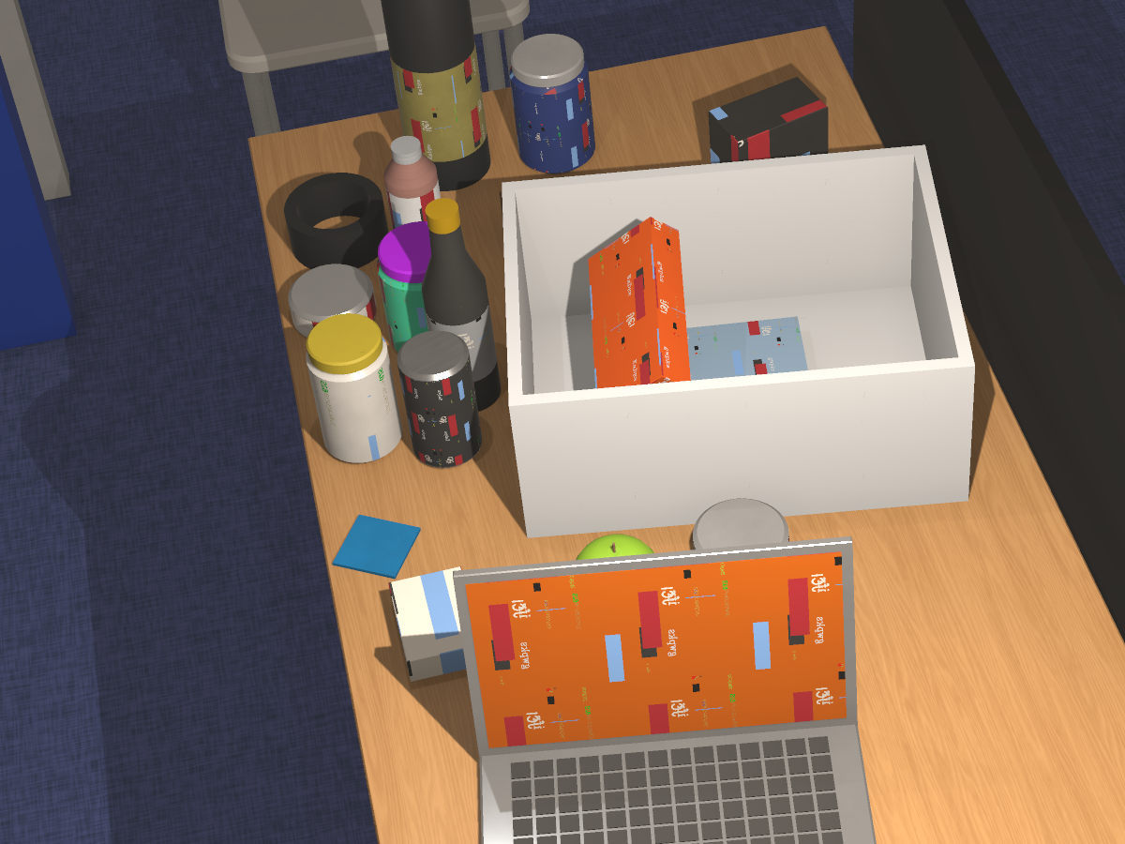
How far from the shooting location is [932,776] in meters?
1.995

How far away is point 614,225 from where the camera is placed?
7.659 ft

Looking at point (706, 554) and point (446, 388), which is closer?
point (706, 554)

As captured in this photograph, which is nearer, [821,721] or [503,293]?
[821,721]

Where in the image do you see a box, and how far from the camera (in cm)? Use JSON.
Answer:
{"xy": [639, 308], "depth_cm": 217.9}

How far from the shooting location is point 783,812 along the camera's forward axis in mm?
1967

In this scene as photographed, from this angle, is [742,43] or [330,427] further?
[742,43]

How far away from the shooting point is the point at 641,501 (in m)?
2.188

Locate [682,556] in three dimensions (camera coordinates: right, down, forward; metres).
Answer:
(0.095, 0.106, 1.919)

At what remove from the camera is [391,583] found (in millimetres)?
2154

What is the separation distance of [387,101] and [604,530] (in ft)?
6.644

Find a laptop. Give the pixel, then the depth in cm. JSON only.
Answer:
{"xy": [668, 698], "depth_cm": 200.2}

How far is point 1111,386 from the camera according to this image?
208.4cm

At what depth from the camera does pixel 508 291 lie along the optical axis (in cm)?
219.9

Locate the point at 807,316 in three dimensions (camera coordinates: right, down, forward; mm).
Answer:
(240, -103, 2386)

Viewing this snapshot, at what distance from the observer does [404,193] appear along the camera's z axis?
2456 mm

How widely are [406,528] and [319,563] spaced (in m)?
1.175

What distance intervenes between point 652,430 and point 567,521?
0.446ft

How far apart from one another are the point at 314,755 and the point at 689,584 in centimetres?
132.5
